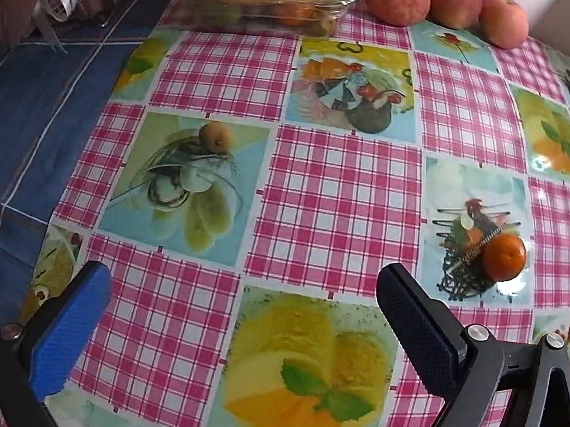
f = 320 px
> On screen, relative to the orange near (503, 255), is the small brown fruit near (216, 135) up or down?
up
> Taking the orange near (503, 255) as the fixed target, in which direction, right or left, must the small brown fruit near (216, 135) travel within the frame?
right
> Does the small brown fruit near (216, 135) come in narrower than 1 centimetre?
no
